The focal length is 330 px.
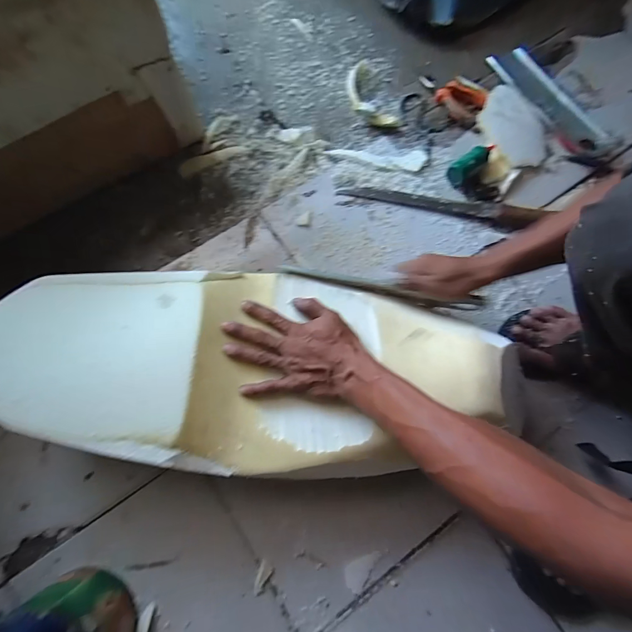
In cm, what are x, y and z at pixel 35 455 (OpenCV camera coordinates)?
(-41.9, 20.9, 49.9)

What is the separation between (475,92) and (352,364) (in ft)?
2.144

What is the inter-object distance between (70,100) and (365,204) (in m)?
0.469

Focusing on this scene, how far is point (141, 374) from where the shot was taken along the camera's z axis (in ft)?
1.370

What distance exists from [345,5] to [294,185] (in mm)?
459

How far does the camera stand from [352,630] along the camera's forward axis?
0.449m

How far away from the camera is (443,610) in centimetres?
45.7

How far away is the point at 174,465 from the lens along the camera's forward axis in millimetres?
394

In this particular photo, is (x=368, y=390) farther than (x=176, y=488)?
No

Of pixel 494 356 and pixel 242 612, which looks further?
pixel 242 612

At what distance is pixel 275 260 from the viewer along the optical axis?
23.04 inches

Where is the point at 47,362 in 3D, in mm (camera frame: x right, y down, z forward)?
(-325, 56, 404)

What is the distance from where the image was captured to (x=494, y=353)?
16.02 inches

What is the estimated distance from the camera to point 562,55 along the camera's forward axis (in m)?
0.719

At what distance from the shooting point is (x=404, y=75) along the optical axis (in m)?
0.710

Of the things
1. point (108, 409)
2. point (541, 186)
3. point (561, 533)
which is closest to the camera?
point (561, 533)

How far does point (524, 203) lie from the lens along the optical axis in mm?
624

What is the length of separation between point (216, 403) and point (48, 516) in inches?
13.01

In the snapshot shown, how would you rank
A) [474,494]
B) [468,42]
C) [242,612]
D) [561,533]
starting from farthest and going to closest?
[468,42] → [242,612] → [474,494] → [561,533]

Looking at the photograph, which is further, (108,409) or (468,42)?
(468,42)

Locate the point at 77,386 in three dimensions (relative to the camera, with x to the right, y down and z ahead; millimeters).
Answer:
(-290, 85, 405)

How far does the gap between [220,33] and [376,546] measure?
1000mm

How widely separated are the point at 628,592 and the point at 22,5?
716mm
